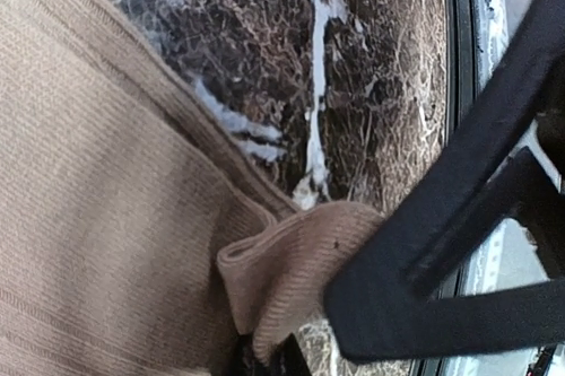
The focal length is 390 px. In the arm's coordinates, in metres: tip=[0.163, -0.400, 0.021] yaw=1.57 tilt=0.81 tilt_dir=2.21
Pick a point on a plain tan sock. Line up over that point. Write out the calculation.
Plain tan sock: at (53, 210)
Going straight down, the gripper lands at: (242, 333)
Error right in the image ≈ -0.048 m
Error up in the image ≈ 0.040 m
Image right, in the arm's axes = (cos(yaw), sin(yaw)) = (cos(1.57), sin(1.57)) = (0.001, 1.000)
Image up, in the arm's axes = (-sin(yaw), cos(yaw)) = (-1.000, 0.001)
Move = error right * image right + error up * image up = -0.048 * (0.001, 1.000) + 0.040 * (-1.000, 0.001) = (-0.040, -0.048) m
New position = tip + move = (0.163, -0.400) + (-0.040, -0.048) = (0.123, -0.448) m
Length of the move = sqrt((-0.040)^2 + (-0.048)^2) = 0.062 m
Lined up before moving (within 0.02 m)? 0.062 >= 0.02, so no
